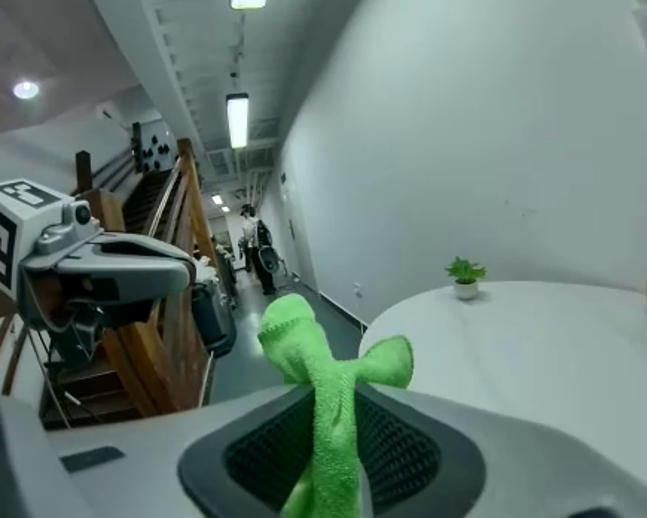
- green cloth pixel: column 333, row 389
